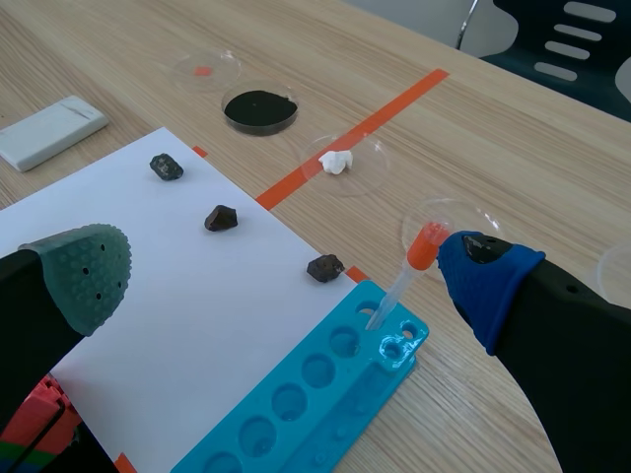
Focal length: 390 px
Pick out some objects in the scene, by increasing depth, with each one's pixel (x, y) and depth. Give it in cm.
orange pipette: [422, 253]; 16.2 cm
blue test tube rack: [309, 411]; 19.4 cm
dark rock: [325, 268]; 30.5 cm
white paper sheet: [220, 290]; 31.1 cm
dark rock: [223, 217]; 33.7 cm
dark rock: [163, 165]; 36.5 cm
clear petri dish: [462, 215]; 36.6 cm
white cotton ball: [333, 162]; 38.3 cm
white rectangular box: [27, 144]; 38.3 cm
clear petri dish: [371, 166]; 40.1 cm
clear petri dish: [259, 107]; 44.7 cm
clear petri dish: [211, 70]; 49.4 cm
black chair: [576, 56]; 99.9 cm

